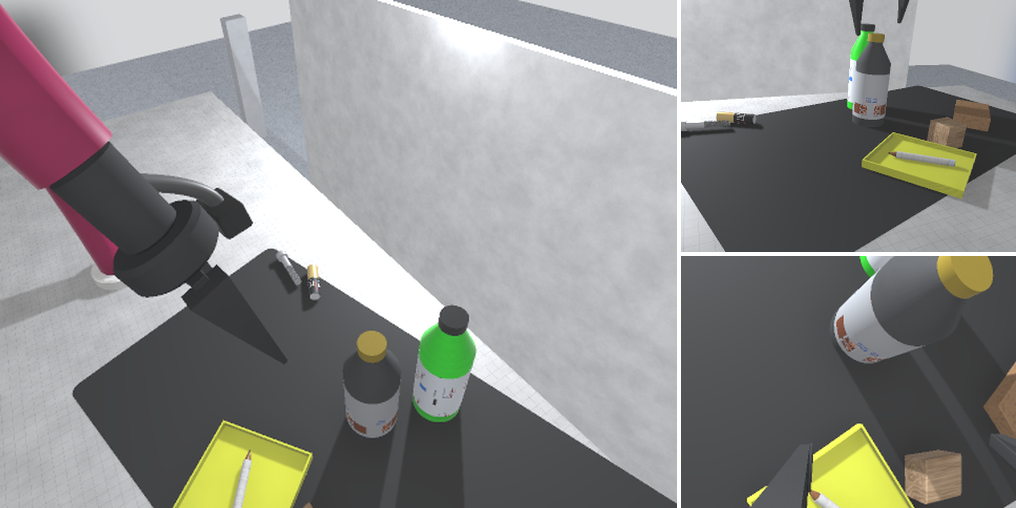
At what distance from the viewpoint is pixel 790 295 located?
0.29 meters

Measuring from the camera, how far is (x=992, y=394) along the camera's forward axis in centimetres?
36.3

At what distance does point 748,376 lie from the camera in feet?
0.90

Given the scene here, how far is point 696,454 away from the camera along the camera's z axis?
0.26 meters

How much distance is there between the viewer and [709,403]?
10.32 inches

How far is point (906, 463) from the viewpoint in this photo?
0.31 m

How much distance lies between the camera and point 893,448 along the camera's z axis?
0.32 metres

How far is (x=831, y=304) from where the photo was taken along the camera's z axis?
30.6 centimetres
